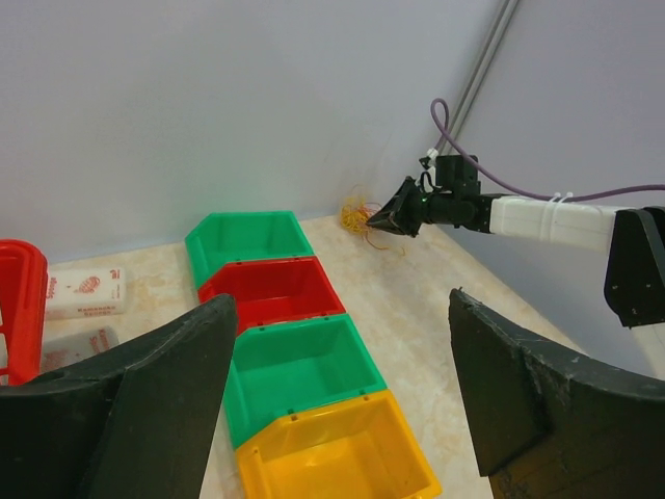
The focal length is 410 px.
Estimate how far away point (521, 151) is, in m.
0.844
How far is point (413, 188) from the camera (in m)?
0.765
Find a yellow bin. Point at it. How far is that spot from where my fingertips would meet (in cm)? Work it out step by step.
Where the fingertips would meet: pixel (340, 302), depth ≈ 14.9 cm
Yellow bin: pixel (347, 449), depth ≈ 48.9 cm
Forward = object depth - fingertip depth = 48.9 - 14.9 = 34.0 cm
Right of the fingertips ≈ 1.1 cm
Down from the fingertips ≈ 22.2 cm
Distance = √(forward² + right² + down²) = √(34.0² + 1.1² + 22.2²) = 40.6 cm
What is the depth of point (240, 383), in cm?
47.7
